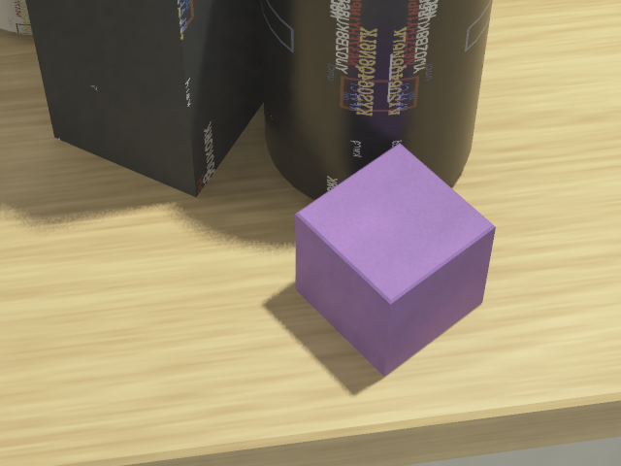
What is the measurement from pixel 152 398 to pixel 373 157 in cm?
10.8

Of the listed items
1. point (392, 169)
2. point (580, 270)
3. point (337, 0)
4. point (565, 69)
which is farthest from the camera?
point (565, 69)

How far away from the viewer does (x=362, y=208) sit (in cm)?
47.7

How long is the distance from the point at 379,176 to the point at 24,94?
0.513 ft

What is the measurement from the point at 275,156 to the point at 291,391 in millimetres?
90

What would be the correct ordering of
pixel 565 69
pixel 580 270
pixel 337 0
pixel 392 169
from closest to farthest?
pixel 337 0
pixel 392 169
pixel 580 270
pixel 565 69

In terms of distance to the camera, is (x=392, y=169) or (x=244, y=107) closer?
(x=392, y=169)

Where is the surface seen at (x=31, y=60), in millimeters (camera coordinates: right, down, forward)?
(-107, -66, 574)

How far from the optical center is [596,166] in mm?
545

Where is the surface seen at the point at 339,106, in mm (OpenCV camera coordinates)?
(9, -41, 481)

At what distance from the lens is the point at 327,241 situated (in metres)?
0.469

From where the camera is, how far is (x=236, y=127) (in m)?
0.545

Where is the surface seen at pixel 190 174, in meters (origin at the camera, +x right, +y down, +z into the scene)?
(-0.042, -0.021, 0.525)

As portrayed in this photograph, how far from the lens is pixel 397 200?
47.9cm

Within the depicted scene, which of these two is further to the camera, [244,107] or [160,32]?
[244,107]

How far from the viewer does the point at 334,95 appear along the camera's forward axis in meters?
0.478

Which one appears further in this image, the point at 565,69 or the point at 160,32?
the point at 565,69

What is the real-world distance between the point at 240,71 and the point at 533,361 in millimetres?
143

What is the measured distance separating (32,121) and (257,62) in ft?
0.290

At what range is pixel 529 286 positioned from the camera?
0.514 meters

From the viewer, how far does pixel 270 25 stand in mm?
480

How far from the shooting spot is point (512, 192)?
0.538m
